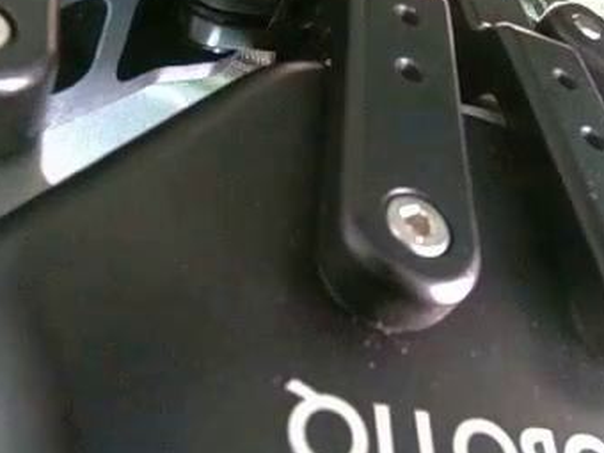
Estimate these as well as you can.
Question: Quick one: depth of the spot at pixel column 594, row 397? Measure in millimetres. No need to be exact. Digits only.
Answer: 64

Question: How far off is the spot at pixel column 464, row 286 from the spot at pixel column 230, row 103? Measure in millimetres. No need to be exact. Digits only.
Answer: 31

Question: So how far is the spot at pixel column 594, row 397 from the spot at pixel column 297, row 315? Measure in millimetres. No need to be exact. Digits only.
Answer: 29

